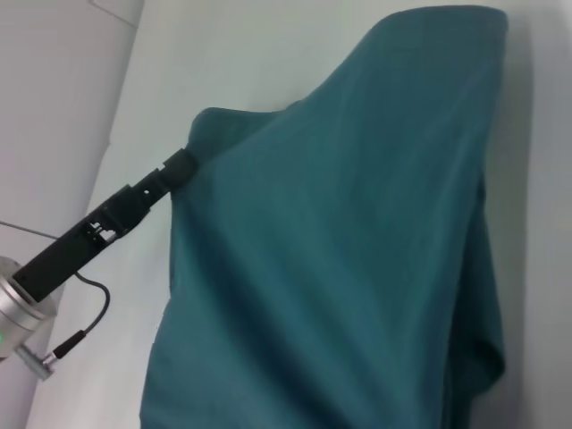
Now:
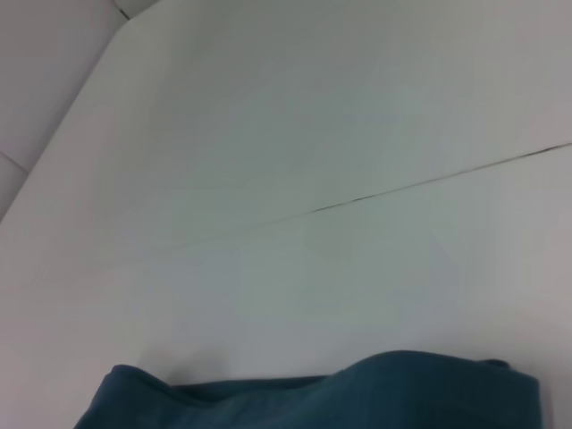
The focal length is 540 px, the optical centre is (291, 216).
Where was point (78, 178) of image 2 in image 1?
[172, 15]
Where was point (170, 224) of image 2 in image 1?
[242, 21]
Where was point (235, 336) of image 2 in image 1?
[296, 83]
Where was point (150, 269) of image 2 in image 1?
[233, 62]
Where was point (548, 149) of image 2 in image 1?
out of view
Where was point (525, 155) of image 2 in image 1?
out of view
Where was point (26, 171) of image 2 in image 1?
[135, 27]
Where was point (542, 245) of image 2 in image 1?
out of view
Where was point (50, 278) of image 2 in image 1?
[168, 99]
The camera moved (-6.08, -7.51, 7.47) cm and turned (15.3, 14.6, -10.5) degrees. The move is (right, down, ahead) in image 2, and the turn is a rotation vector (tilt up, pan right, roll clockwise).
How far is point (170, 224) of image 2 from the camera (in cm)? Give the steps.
In image 1: (242, 21)
Lens distortion: small
Without the rotation = (242, 21) rotated by (-15.3, -14.6, 10.5) degrees = (128, 149)
Shift in y = 149 - 224 = -75 px
Pixels from centre = 149 - 216 = -67 px
Depth = (focal length * move down - pixels from centre * move ahead) / shift = (540 * (-7.51) - (-67) * 7.47) / (-75) = (-4055.4 - (-500.49)) / (-75) = -3554.91 / (-75) = 47.4 cm
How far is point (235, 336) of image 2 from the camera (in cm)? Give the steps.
In image 1: (296, 83)
Lens distortion: small
Without the rotation = (296, 83) rotated by (-15.3, -14.6, 10.5) degrees = (169, 219)
Shift in y = 219 - 336 = -117 px
Pixels from centre = 219 - 216 = 3 px
Depth = (focal length * move down - pixels from centre * move ahead) / shift = (540 * (-7.51) - 3 * 7.47) / (-117) = (-4055.4 - 22.41) / (-117) = -4077.81 / (-117) = 34.9 cm
